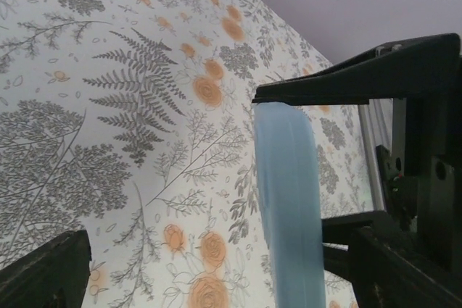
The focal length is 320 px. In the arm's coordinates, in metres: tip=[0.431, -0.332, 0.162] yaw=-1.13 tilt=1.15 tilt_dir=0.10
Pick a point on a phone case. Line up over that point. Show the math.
Phone case: pixel (287, 199)
Spot straight below the gripper: (217, 246)
Gap right in the image ≈ 0.003 m
Gap up in the image ≈ 0.007 m
Image right, in the arm's axes = (cos(yaw), sin(yaw)) = (cos(-1.13), sin(-1.13)) = (0.427, -0.904)
Image up, in the arm's axes = (-sin(yaw), cos(yaw)) = (0.904, 0.427)
Move = gap right × image right + gap up × image up = 0.003 × (0.427, -0.904) + 0.007 × (0.904, 0.427) = (0.008, 0.000) m
New position = tip + move = (0.431, -0.332) + (0.008, 0.000) = (0.439, -0.332) m
Distance to move = √(0.008² + 0.000²) = 0.008 m
Already lined up (within 0.02 m)? 0.008 < 0.02, so yes
